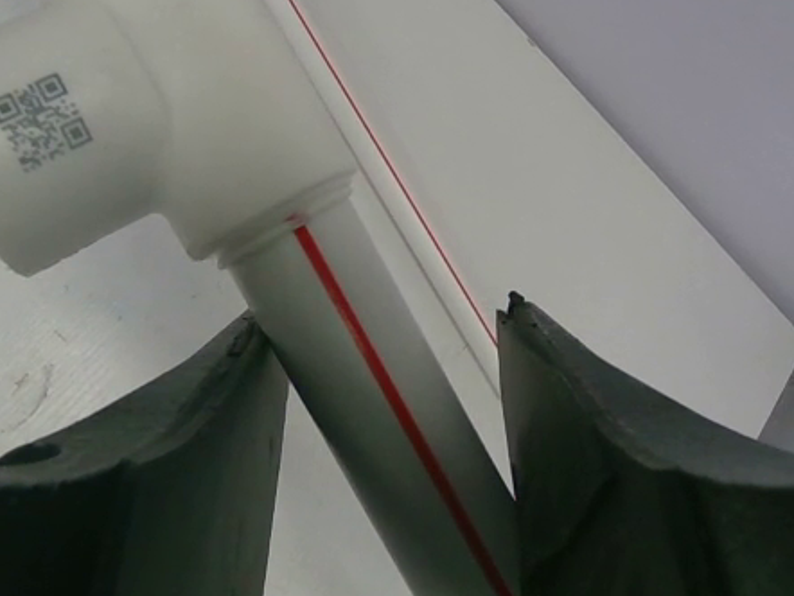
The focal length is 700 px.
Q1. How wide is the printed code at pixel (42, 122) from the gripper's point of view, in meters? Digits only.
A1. 0.010

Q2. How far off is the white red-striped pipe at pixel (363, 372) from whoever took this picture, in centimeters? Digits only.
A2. 11.8

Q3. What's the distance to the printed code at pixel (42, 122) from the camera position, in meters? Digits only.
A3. 0.098

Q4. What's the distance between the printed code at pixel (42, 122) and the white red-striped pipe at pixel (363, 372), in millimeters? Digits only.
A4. 62

